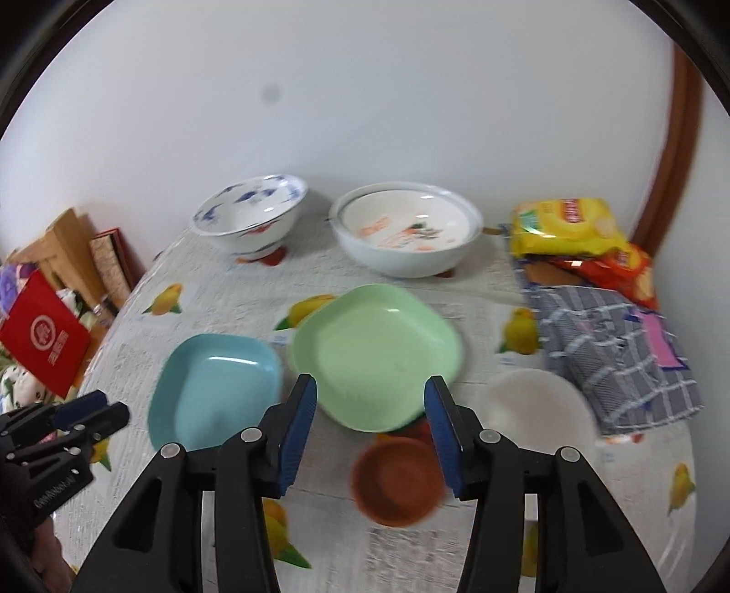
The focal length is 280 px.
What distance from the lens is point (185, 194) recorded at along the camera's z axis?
45.3 centimetres

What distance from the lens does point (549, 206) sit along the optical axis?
0.34m

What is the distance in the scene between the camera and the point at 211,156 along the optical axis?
15.76 inches

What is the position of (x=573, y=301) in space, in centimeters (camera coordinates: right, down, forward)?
(24.0, -1.1, 27.1)

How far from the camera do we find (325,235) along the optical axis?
429 millimetres

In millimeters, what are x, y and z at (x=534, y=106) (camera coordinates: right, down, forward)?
(256, -319, 295)

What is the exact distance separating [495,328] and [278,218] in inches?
11.52

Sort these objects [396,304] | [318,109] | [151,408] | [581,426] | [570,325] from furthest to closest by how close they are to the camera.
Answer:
[318,109] > [396,304] > [570,325] > [151,408] > [581,426]

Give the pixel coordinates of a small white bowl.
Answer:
[534, 411]

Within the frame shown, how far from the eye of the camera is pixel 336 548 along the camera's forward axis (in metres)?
0.16

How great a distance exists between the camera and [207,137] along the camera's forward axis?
0.37 metres

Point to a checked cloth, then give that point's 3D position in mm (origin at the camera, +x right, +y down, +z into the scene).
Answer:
(612, 345), at (285, 41, 239)

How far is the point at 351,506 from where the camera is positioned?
0.614 feet

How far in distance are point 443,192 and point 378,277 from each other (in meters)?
0.17

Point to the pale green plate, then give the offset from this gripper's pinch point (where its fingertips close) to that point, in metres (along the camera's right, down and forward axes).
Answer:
[373,345], offset (0.002, 0.000, 0.161)

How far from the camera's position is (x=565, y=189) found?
1.253 ft

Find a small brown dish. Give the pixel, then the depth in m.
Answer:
(397, 475), 0.197 m

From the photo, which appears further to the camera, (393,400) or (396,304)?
(396,304)

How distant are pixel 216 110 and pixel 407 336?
484 mm

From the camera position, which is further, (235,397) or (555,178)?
(555,178)

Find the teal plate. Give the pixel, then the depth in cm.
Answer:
(215, 387), 24.5 cm

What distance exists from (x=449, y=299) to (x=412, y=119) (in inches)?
10.99
